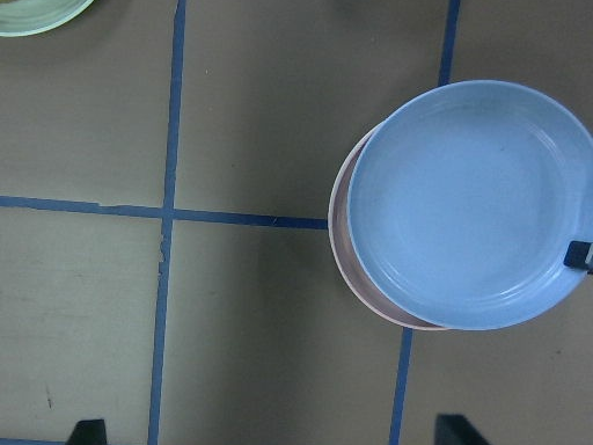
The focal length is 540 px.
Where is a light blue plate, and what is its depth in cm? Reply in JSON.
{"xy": [470, 190], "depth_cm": 46.4}
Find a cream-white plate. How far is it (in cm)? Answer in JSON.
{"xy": [45, 11], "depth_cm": 46.6}
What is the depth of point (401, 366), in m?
0.532
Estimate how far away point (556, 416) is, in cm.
54.4
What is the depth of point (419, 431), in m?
0.542
